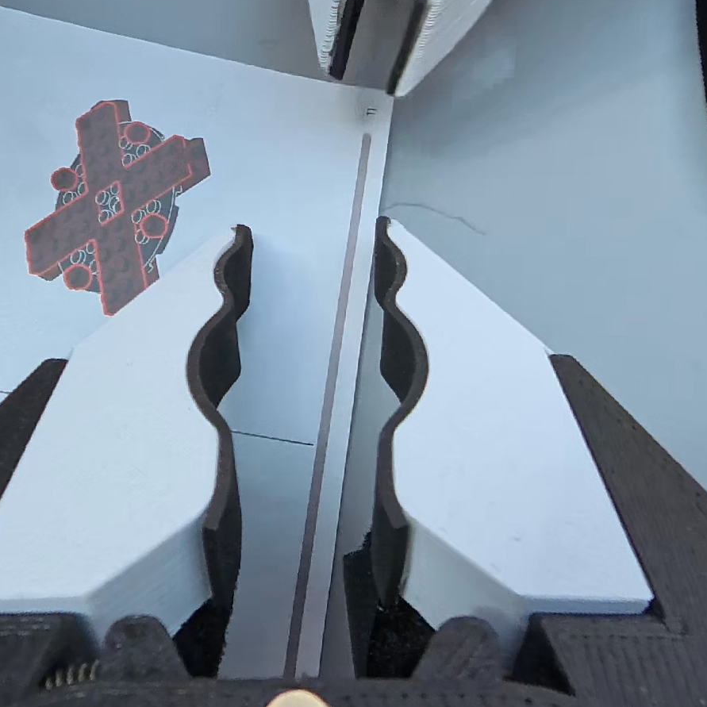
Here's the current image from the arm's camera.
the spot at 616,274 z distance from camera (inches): 7
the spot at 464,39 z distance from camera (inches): 7
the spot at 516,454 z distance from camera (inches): 3
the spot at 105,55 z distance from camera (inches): 6
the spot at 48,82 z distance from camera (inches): 6
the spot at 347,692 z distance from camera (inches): 2
